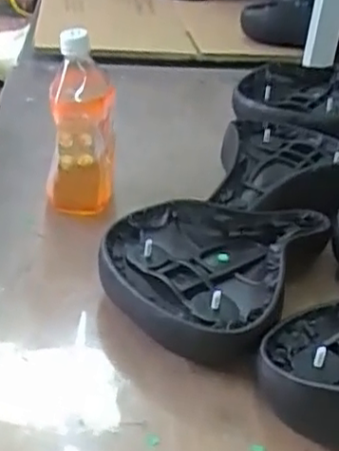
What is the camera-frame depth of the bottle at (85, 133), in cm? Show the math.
Edges: (82, 27), (79, 215)
Physical size parallel to the image plane ≈ 20.5 cm
Size in the image = √((82 − 79)² + (215 − 27)²) = 188 px
Focal length ≈ 660 px
Distance from the camera = focal length × physical size ÷ size in the image = 660 × 20.5 ÷ 188 = 72.0 cm
